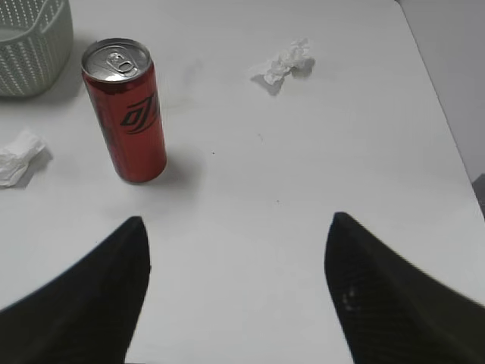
> Is the end effector offset to the right relative to the crumpled white tissue?
A) Yes
B) No
A)
> Would the pale sage-green perforated plastic basket near (34, 45) be too far for the gripper if its fingertips can move just 30 cm?
A) No
B) Yes
B)
> which way does the crumpled white tissue move in the image to get to the pale sage-green perforated plastic basket near (34, 45), up or down?
A) up
B) down
A)
